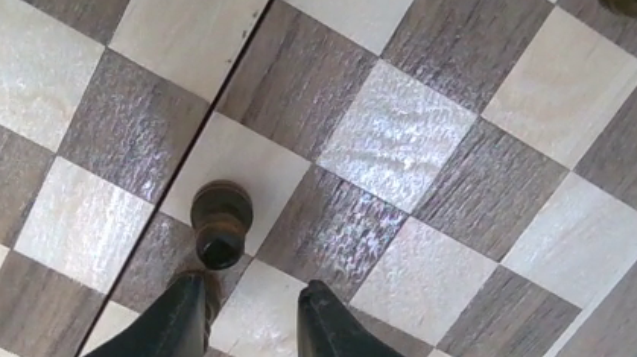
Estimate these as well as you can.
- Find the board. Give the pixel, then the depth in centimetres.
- column 415, row 131, 16 centimeters
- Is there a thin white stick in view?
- Nope.
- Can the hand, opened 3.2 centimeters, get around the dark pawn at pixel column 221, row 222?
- Yep.
